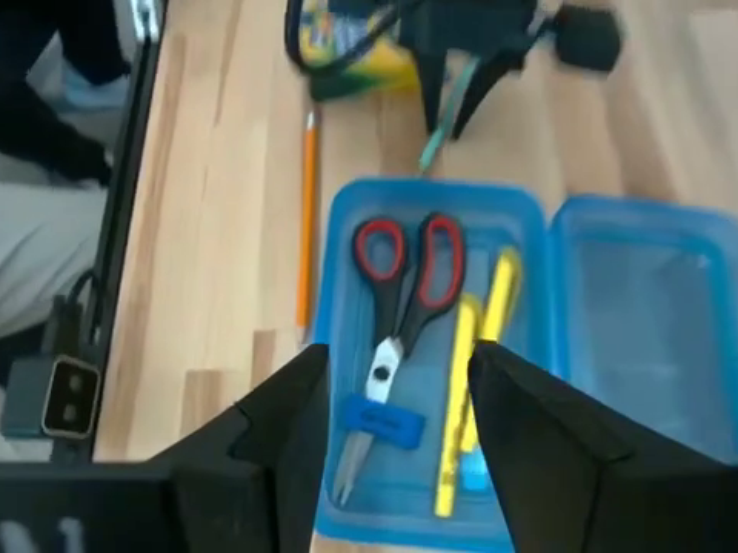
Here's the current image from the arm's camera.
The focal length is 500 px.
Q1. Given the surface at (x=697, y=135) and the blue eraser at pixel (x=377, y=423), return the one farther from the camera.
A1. In terms of distance to the camera, between the surface at (x=697, y=135) and the blue eraser at pixel (x=377, y=423) the larger belongs to the surface at (x=697, y=135).

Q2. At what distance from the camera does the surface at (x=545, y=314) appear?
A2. Seen from the camera, the surface at (x=545, y=314) lies at a depth of 0.313m.

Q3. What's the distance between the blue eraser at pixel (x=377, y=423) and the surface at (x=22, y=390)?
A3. As the crow flies, the blue eraser at pixel (x=377, y=423) to the surface at (x=22, y=390) is 0.198m.

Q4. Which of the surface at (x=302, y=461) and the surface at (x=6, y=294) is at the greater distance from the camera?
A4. In terms of distance to the camera, between the surface at (x=302, y=461) and the surface at (x=6, y=294) the larger belongs to the surface at (x=6, y=294).

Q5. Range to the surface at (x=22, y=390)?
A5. The surface at (x=22, y=390) has a depth from the camera of 0.262m.

